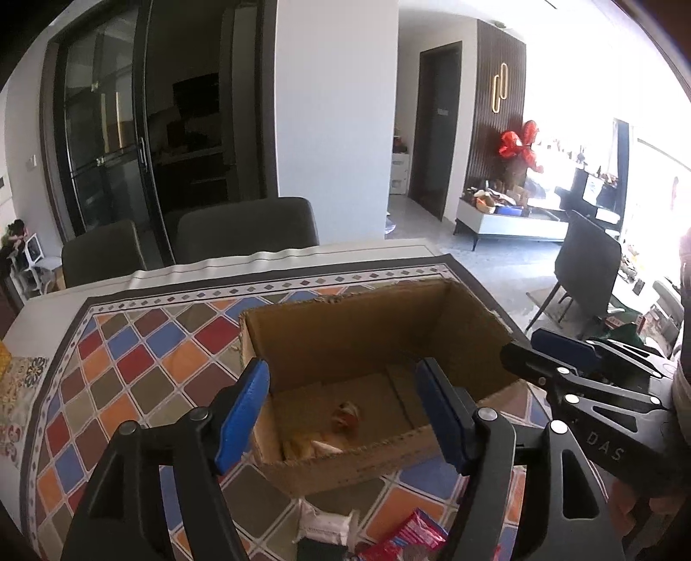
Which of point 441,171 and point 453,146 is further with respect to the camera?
point 441,171

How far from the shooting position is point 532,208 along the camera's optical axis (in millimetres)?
2244

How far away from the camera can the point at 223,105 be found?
108.6 centimetres

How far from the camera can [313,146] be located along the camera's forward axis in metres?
1.142

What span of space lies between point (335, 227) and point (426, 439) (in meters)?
1.367

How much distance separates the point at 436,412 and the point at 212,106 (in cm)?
358.7

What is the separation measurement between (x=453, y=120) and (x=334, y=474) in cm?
312.5

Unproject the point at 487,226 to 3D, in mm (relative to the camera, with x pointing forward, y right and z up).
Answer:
(2054, 1291, 598)

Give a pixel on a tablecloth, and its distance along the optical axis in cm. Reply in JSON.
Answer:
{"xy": [143, 358], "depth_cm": 34.7}

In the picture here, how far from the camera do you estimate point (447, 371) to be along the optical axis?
1.034 ft

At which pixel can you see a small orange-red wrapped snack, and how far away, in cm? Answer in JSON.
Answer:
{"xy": [346, 421], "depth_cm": 28.1}

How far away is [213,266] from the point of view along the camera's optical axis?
0.572 metres

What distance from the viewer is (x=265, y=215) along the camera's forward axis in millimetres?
626

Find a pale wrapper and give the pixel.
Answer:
(315, 447)

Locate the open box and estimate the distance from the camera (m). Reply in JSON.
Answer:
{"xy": [367, 332], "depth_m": 0.291}

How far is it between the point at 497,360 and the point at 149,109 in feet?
12.877

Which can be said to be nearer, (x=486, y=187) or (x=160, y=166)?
(x=486, y=187)

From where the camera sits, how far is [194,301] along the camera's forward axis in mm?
472

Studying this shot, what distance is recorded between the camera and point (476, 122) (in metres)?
1.810

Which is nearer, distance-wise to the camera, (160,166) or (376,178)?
(376,178)

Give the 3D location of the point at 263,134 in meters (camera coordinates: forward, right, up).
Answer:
(1.046, -0.369, 0.747)
